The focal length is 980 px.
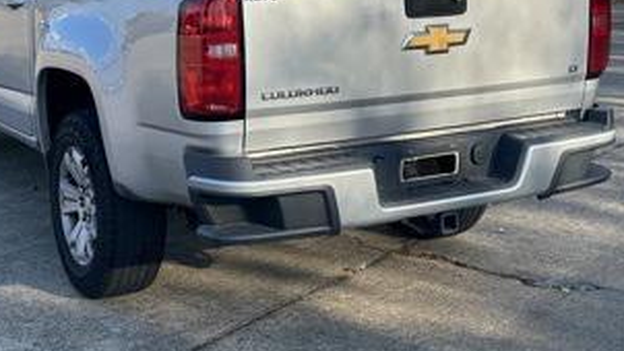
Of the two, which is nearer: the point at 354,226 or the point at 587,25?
the point at 354,226

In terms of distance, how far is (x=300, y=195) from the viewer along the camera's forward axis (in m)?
3.57

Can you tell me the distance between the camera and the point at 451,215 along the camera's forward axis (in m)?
5.09

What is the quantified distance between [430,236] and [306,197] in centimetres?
190

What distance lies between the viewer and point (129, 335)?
13.4ft

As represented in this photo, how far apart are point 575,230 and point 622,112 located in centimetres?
375

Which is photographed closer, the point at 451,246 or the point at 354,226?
the point at 354,226

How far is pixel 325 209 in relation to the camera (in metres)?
3.62

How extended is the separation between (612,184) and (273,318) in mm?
3082

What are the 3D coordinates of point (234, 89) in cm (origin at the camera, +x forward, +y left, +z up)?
(353, 28, 31)

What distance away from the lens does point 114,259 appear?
4.26 metres

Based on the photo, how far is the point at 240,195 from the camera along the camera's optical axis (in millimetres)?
3520

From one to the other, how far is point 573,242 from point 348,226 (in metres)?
2.07

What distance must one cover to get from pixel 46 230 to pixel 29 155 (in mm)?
2098

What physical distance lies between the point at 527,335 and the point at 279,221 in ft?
4.03

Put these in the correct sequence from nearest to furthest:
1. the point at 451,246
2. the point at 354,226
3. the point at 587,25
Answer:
1. the point at 354,226
2. the point at 587,25
3. the point at 451,246

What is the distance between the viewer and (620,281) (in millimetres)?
4725

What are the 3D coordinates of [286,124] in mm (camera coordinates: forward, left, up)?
(3678, 98, 191)

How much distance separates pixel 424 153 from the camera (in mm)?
3950

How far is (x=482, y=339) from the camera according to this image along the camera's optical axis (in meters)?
4.07

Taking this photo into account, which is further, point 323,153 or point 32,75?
point 32,75

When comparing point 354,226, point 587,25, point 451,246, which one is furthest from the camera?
point 451,246

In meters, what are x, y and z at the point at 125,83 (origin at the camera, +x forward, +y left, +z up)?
(3.90, 0.75, 0.37)
